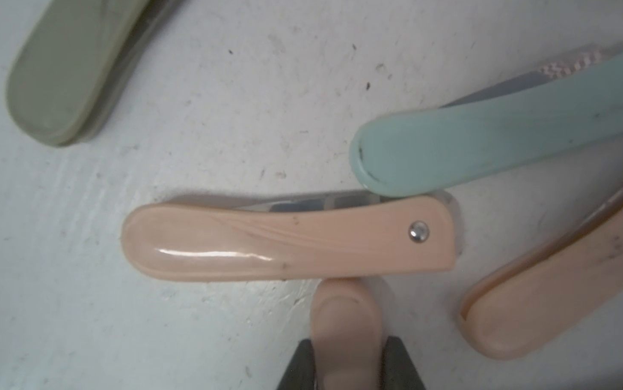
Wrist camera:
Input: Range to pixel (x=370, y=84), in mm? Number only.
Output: 86
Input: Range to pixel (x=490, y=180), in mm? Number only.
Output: 88
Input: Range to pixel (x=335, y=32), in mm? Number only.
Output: 85
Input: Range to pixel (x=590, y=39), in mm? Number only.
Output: 79
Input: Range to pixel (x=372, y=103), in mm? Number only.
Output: 87
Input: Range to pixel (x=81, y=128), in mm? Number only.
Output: 90
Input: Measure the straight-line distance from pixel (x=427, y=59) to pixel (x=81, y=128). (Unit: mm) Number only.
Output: 107
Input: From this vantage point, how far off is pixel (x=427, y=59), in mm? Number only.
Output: 84
